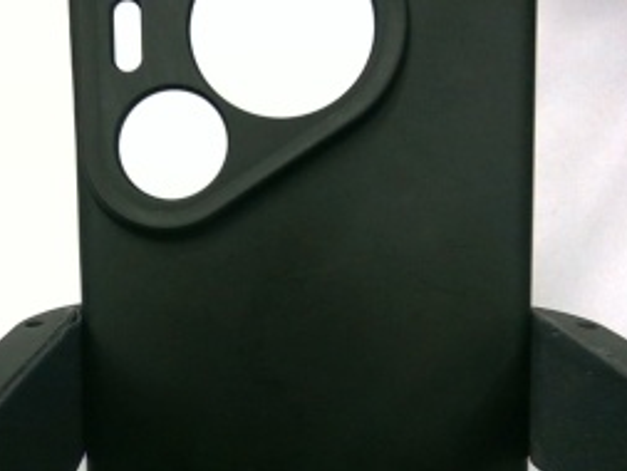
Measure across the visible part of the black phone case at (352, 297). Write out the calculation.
Physical span ≈ 7.0 cm
Edges: (85, 297), (529, 297)
Span in pixels = 529 − 85 = 444 px
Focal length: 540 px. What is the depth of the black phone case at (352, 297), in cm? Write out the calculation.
Distance = focal length × physical span ÷ span in pixels = 540 × 7.0 ÷ 444 = 8.5 cm
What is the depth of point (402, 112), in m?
0.079
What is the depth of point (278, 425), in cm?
8.3
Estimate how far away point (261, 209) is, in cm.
8.2
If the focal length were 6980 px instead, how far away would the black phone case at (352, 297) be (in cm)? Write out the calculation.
Distance = focal length × physical span ÷ span in pixels = 6980 × 7.0 ÷ 444 = 110.0 cm
